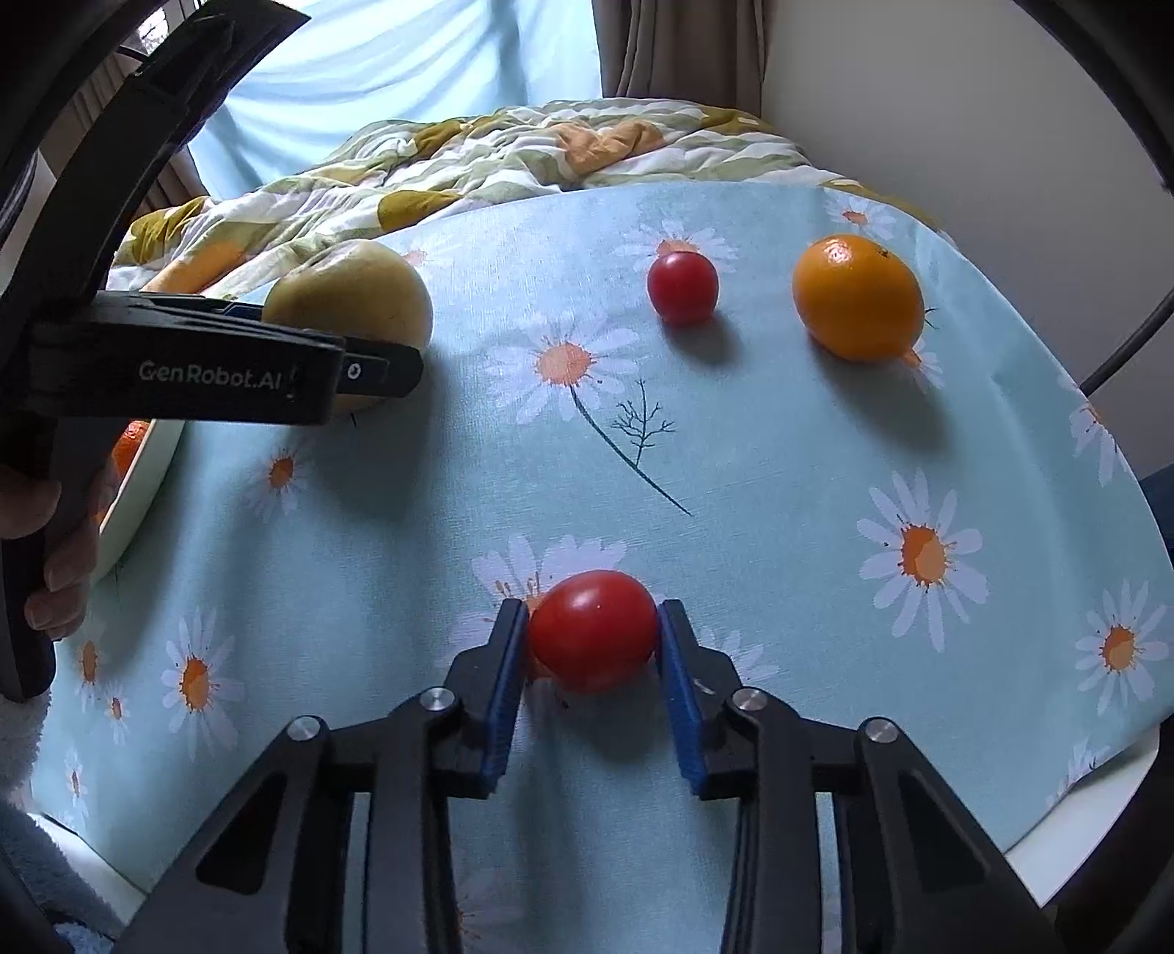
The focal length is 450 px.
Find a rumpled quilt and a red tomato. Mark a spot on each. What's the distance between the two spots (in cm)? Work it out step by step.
Rumpled quilt: at (528, 155), depth ≈ 53.2 cm
Red tomato: at (593, 630), depth ≈ 10.4 cm
Gap across the image ≈ 56.4 cm
Depth gap = 53.2 − 10.4 = 42.8 cm
Straight-line distance = √(gap across the image² + depth gap²) = √(56.4² + 42.8²) = 70.8 cm
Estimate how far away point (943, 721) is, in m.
0.10
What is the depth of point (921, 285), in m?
0.19
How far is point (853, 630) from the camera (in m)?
0.12
